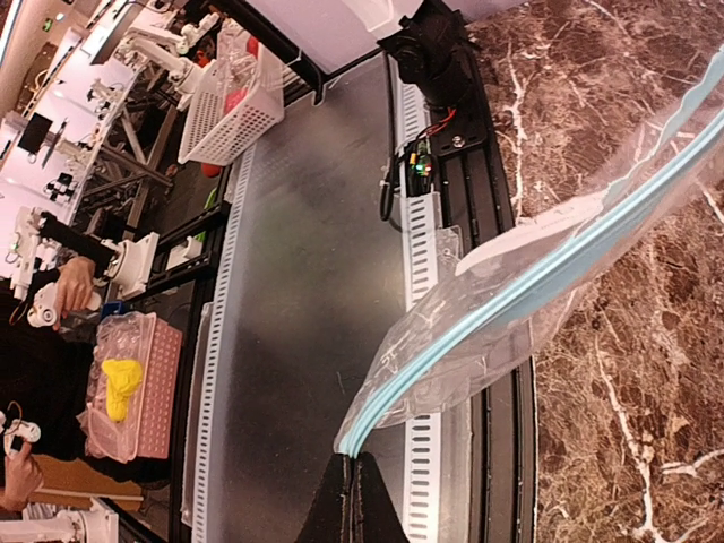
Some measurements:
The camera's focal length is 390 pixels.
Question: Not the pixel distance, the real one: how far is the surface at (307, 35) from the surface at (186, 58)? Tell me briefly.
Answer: Looks like 0.650 metres.

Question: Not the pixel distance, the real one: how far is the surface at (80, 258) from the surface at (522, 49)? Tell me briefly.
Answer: Looks like 0.954 metres.

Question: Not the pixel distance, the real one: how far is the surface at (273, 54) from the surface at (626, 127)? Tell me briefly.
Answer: Looks like 0.627 metres.

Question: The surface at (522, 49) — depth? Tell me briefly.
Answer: Looks like 0.427 metres.

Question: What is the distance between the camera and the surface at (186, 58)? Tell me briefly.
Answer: It's 1.011 metres away.

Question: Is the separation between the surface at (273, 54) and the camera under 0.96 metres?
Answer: Yes.

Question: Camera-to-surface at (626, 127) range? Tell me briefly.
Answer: Close to 0.313 metres.

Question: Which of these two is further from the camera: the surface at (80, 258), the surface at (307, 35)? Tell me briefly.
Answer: The surface at (80, 258) is the more distant one.

